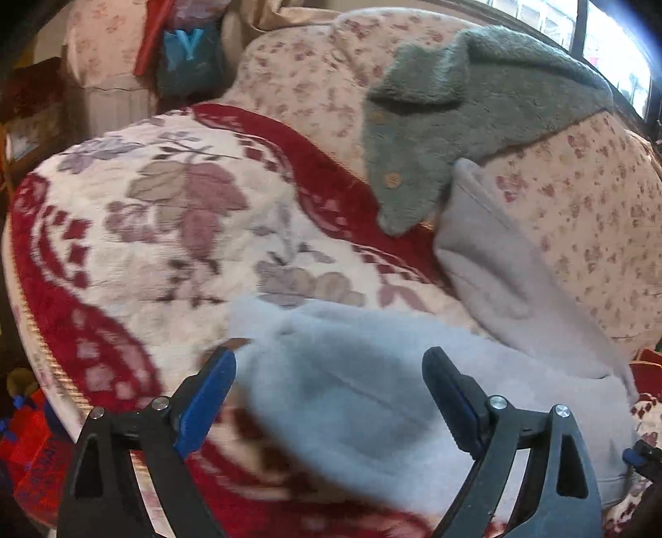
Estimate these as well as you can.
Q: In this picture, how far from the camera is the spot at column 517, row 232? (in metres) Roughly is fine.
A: Looks like 0.30 metres.
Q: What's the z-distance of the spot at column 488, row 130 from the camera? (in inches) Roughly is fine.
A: 12 inches from the camera.
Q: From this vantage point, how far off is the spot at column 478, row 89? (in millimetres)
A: The spot at column 478, row 89 sits about 300 millimetres away.
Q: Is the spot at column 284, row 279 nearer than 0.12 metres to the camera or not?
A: Nope
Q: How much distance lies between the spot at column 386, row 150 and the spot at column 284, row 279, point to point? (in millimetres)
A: Looks like 283 millimetres.
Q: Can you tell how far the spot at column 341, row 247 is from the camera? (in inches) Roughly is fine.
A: The camera is 15 inches from the spot at column 341, row 247.
